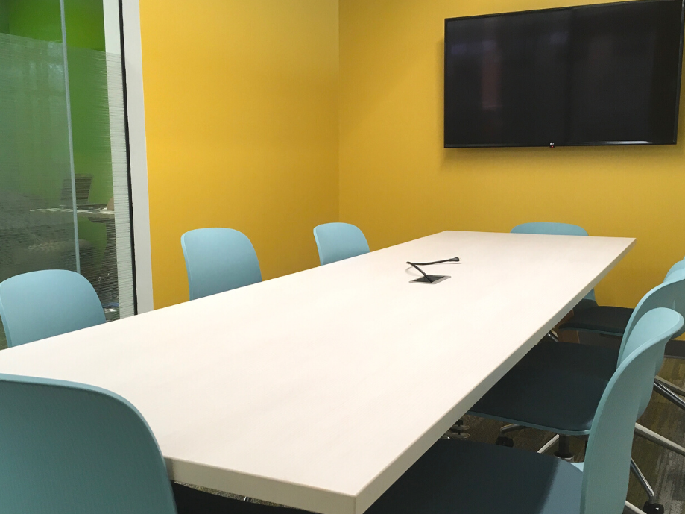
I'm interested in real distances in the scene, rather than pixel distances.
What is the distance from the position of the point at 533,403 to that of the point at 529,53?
3.45 metres

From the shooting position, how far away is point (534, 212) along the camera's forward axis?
5127 mm

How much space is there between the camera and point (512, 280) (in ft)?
8.55

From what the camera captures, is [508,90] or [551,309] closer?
[551,309]

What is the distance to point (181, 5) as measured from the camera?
4114 mm

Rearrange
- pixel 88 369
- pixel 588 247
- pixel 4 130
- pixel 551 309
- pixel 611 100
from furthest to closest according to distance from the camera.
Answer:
1. pixel 611 100
2. pixel 588 247
3. pixel 4 130
4. pixel 551 309
5. pixel 88 369

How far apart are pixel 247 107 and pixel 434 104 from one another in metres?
1.48

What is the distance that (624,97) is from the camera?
4682 mm

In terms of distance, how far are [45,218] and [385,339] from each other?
212 centimetres

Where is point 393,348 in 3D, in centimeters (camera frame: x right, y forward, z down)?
(12, 167, 22)

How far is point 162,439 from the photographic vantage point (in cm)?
113

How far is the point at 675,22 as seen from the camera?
4.48m

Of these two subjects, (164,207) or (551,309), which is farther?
(164,207)

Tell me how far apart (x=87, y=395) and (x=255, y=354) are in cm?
73

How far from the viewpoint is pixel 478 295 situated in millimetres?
2313

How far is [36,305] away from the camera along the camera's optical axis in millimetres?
2080

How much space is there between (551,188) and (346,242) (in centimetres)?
193

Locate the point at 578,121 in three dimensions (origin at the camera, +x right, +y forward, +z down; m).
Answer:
(1.60, 4.85, -0.91)

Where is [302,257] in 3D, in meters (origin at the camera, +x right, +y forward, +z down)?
(-0.30, 5.46, 0.00)

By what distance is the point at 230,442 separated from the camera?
112cm

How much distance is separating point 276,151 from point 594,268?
2722mm

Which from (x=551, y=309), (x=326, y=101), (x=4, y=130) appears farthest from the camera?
(x=326, y=101)

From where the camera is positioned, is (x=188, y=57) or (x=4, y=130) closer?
(x=4, y=130)
